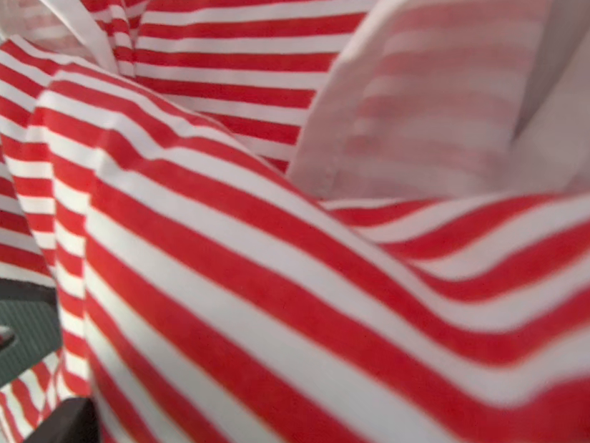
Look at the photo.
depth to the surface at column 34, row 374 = 0.156 m
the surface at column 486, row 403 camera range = 0.067 m
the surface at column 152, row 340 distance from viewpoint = 0.081 m
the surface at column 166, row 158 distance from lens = 0.094 m
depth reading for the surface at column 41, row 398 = 0.156 m
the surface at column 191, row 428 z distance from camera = 0.078 m
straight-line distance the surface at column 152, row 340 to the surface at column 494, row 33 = 0.079 m
